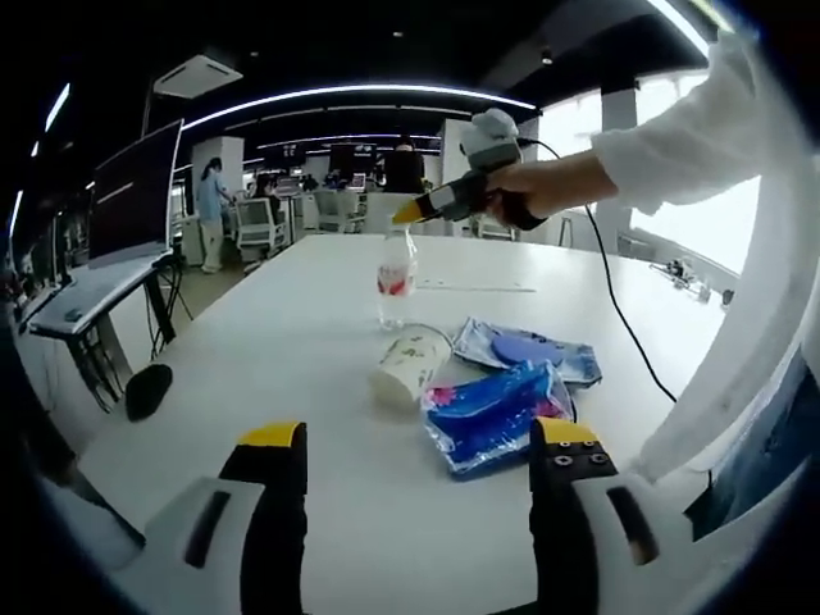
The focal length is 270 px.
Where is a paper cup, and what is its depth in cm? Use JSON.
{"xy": [411, 361], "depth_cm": 26.4}
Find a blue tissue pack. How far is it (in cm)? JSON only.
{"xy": [477, 340], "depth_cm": 38.9}
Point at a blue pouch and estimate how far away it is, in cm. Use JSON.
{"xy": [477, 422], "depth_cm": 22.9}
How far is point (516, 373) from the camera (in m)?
0.278
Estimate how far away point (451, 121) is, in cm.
487.2
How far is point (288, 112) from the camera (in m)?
3.951
